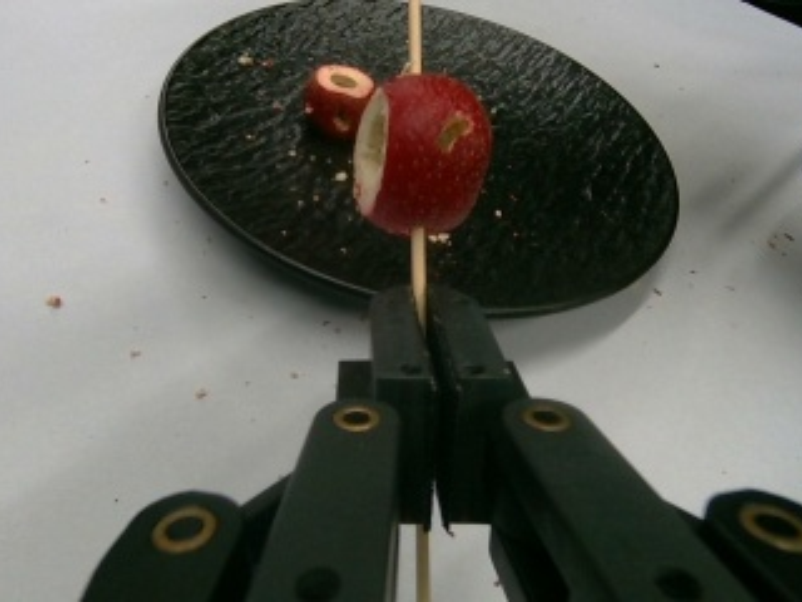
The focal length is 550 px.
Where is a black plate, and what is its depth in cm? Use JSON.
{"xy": [565, 234], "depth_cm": 20.1}
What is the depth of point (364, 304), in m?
0.184
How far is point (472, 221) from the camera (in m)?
0.203
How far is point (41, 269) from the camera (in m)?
0.173
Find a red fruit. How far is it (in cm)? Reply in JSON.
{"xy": [424, 139], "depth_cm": 8.4}
